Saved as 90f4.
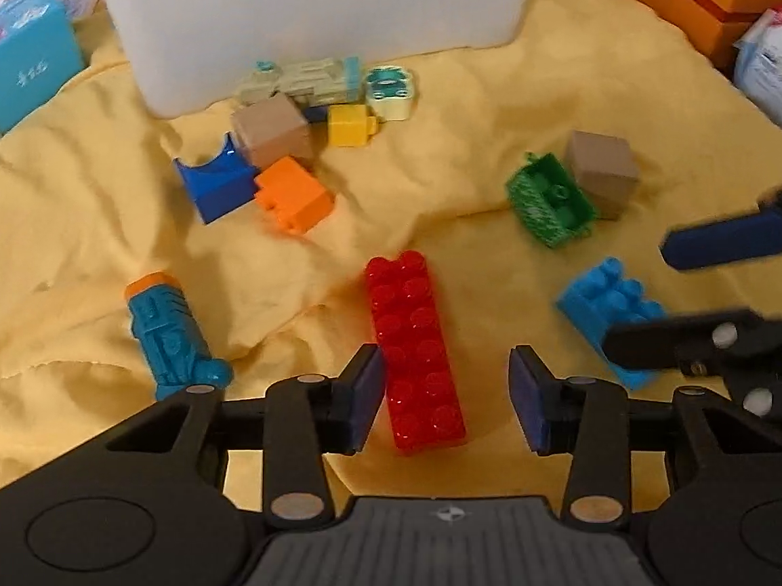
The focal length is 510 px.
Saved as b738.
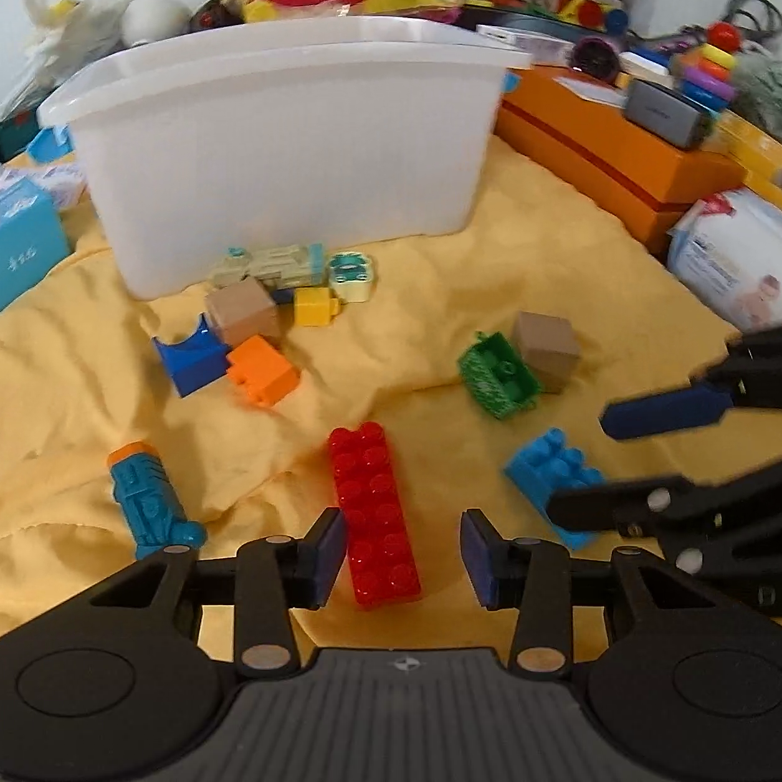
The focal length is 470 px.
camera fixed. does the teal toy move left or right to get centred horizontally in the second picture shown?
right
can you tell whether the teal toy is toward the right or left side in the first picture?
left
